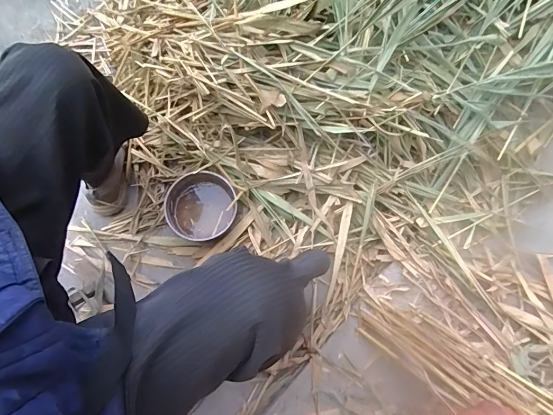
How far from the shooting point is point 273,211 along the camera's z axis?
83.4 cm

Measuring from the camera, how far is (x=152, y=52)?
796mm

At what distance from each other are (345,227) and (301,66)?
350 millimetres

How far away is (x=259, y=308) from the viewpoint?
1.111ft

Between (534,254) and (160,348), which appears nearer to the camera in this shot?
(160,348)

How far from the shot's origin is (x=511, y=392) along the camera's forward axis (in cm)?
55.1

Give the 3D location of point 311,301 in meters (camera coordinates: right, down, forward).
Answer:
(0.076, 0.205, 0.761)

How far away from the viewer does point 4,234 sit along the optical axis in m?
0.385

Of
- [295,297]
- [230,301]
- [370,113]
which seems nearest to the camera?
[230,301]

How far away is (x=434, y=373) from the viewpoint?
0.625 metres

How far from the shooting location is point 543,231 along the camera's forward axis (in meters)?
0.802

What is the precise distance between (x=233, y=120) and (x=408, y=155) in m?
0.398

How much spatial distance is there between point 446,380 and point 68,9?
4.193 feet

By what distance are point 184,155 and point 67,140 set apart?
38.1 cm

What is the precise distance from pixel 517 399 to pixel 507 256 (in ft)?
1.102

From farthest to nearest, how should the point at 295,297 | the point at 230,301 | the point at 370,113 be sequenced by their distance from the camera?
the point at 370,113
the point at 295,297
the point at 230,301

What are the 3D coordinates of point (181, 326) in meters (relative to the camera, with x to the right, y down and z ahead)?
(-0.093, 0.117, 0.344)

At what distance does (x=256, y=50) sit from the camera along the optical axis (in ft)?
2.307

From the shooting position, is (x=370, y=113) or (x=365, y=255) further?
(x=365, y=255)

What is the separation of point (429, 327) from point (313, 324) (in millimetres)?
244

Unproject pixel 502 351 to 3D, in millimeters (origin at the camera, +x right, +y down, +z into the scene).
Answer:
(469, 299, 729)

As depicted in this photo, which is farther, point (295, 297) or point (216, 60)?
point (216, 60)

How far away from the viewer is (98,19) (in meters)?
0.952
